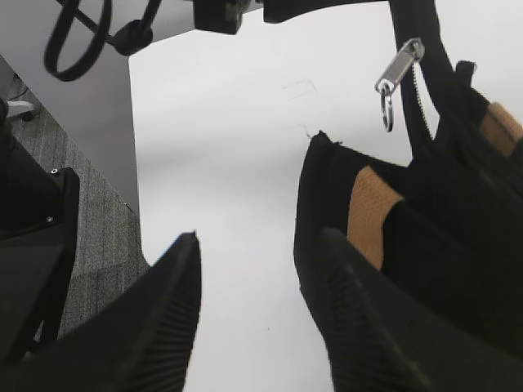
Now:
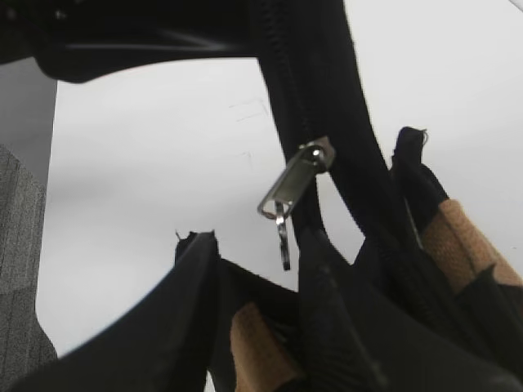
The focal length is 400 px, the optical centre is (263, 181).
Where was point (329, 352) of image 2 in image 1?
on the gripper
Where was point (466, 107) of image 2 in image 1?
[490, 75]
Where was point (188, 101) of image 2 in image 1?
[244, 86]
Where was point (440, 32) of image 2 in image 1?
[463, 15]
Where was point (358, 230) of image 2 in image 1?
hidden
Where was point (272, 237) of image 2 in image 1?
hidden
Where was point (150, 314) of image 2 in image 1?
on the gripper
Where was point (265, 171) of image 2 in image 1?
hidden
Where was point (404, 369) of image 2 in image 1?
on the gripper
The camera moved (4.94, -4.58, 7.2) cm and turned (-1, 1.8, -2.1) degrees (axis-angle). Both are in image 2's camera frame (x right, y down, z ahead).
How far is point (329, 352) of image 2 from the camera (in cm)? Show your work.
Same point in image 1: it moves with the camera, so can't triangulate
Depth by eye ~ 8.3 cm
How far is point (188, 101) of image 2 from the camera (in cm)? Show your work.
Same point in image 1: (244, 86)
Lens distortion: small
Corrected for the turn = (244, 86) rotated by (1, -1.8, 2.1) degrees = (235, 78)
Shift in x = 235 - 188 = 47 px
Pixels from centre = 235 - 263 = -28 px
Depth = (focal length * move right - pixels from centre * move ahead) / shift = (400 * 4.94 - (-28) * 7.2) / 47 = (1976 - (-201.6)) / 47 = 2177.6 / 47 = 46.3 cm
